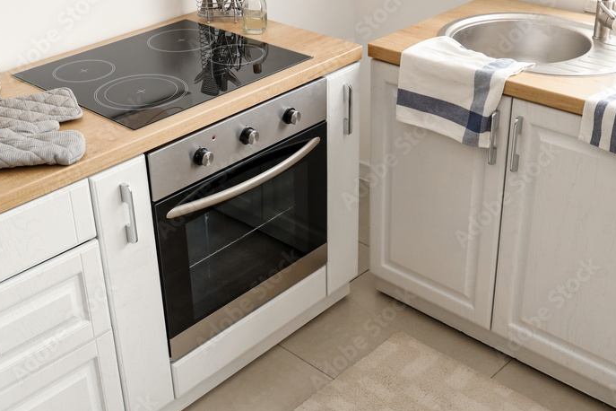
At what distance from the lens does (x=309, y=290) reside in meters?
2.31

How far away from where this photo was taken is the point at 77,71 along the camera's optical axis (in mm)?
1987

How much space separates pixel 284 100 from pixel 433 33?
0.54m

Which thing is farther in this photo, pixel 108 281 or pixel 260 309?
pixel 260 309

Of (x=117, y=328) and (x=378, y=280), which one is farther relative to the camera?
(x=378, y=280)

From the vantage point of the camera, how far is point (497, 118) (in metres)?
1.93

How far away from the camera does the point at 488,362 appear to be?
2292 mm

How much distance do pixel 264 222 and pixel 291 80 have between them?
388 millimetres

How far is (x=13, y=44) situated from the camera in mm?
1997

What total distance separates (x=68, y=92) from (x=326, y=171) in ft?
2.46

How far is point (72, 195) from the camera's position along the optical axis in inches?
61.9

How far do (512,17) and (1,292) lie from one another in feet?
5.28

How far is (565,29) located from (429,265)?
78 centimetres

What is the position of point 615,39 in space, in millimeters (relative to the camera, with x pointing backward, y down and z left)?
(-2104, -449, -833)

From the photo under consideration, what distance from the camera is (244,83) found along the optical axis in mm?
1881

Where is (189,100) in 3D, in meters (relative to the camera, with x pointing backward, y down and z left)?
(-1.80, -0.24, 0.28)

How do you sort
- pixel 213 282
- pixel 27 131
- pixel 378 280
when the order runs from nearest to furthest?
pixel 27 131 < pixel 213 282 < pixel 378 280

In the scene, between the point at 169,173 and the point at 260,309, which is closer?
the point at 169,173

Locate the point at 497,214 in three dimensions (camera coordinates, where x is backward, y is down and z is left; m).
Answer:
(-2.08, 0.02, -0.50)

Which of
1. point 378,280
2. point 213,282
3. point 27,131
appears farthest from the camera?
point 378,280

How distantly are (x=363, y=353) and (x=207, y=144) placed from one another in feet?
2.96

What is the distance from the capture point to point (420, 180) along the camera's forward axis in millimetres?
2213

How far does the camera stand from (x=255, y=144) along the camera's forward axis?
74.7 inches
